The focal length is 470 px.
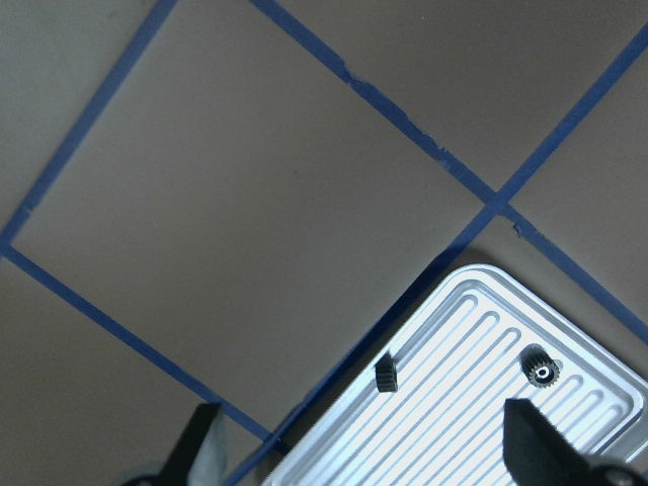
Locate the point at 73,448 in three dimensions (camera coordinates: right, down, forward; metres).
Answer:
(-0.199, 0.161, 0.369)

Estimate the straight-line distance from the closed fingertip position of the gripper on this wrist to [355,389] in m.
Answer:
0.19

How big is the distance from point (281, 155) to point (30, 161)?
0.17 meters

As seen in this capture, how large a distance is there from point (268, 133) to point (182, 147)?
58 millimetres

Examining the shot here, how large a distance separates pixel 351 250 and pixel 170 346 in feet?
0.49

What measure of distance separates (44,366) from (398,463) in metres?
0.28

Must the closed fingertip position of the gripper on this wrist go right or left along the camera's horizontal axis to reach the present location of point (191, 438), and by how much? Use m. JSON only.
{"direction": "left", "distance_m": 0.047}

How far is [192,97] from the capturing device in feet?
0.99

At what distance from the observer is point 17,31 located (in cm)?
29.5

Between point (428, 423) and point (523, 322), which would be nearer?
point (523, 322)

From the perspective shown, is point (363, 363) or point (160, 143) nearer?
point (160, 143)

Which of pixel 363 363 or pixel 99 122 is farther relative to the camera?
pixel 363 363

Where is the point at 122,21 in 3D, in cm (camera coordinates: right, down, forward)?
(-12.7, -13.7, 29.1)

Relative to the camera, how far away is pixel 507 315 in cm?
32.6

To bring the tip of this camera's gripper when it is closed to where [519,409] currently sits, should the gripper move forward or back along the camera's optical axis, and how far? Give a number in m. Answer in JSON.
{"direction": "back", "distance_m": 0.024}

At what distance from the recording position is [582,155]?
30.1 centimetres

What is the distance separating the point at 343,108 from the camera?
29.9 cm

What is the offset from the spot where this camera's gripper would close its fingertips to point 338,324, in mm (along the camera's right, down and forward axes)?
(-3, 0, 175)

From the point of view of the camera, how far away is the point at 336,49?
0.954ft

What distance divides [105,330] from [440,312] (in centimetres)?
24.1

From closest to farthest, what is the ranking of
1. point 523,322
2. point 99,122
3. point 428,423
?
point 99,122, point 523,322, point 428,423

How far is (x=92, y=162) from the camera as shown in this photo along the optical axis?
31.4 cm

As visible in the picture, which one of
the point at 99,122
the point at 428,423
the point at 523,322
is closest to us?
the point at 99,122

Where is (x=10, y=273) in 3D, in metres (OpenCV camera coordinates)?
(-0.226, 0.022, 0.335)

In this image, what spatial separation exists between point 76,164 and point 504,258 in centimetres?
29.4

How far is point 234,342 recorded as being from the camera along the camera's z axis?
34.2cm

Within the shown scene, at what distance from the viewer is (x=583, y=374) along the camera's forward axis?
335 mm
